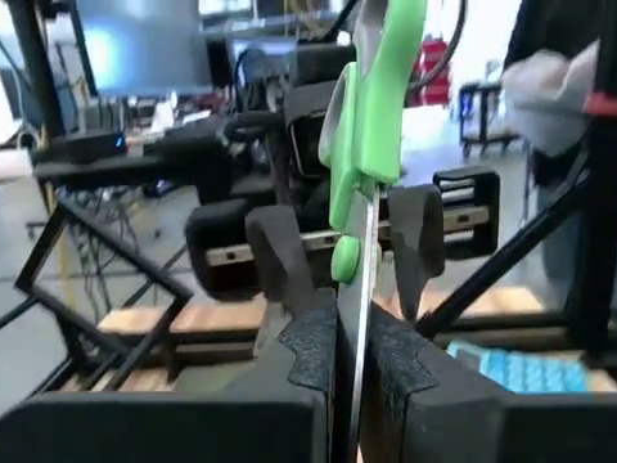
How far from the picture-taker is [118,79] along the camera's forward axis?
813 mm

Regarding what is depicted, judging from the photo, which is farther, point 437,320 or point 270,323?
point 270,323

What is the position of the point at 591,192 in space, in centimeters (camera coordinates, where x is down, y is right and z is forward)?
(-4.5, 32.2, 47.4)

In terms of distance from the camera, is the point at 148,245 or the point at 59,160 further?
the point at 148,245

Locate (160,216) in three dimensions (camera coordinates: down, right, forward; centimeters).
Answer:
(-13.4, -135.2, 376.3)

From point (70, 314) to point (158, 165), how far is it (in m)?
0.36

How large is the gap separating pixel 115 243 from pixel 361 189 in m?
0.49

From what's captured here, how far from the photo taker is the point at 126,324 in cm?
70.3

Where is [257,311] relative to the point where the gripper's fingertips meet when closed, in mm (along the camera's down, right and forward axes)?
(117, -96, 601)

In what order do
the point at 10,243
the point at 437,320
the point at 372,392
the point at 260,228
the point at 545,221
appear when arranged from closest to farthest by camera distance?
1. the point at 372,392
2. the point at 260,228
3. the point at 545,221
4. the point at 437,320
5. the point at 10,243

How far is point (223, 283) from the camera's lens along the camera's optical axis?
0.859 ft

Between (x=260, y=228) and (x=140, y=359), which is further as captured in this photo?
(x=140, y=359)

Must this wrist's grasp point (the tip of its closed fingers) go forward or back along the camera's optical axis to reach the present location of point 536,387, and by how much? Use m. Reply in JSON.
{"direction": "forward", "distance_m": 0.347}

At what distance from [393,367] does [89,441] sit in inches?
1.75

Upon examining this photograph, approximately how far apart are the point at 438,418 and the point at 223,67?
1.47m

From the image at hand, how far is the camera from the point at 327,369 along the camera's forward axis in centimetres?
6.5

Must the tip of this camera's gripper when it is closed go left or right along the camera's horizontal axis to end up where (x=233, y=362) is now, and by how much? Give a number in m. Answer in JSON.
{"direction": "left", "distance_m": 0.116}

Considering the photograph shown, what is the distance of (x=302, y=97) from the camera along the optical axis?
252 millimetres

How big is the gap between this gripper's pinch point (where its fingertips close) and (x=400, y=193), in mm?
131

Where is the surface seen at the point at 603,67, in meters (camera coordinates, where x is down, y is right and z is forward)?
(-0.169, 0.304, 0.430)

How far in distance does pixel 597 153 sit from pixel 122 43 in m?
0.85

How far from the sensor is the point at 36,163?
2.891 ft

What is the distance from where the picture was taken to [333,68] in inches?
11.12

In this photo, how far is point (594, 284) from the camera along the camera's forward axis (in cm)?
50.8

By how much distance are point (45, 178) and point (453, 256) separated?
878 millimetres

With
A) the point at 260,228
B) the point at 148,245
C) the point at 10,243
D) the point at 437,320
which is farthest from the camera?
the point at 10,243

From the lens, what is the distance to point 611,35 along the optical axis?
420 millimetres
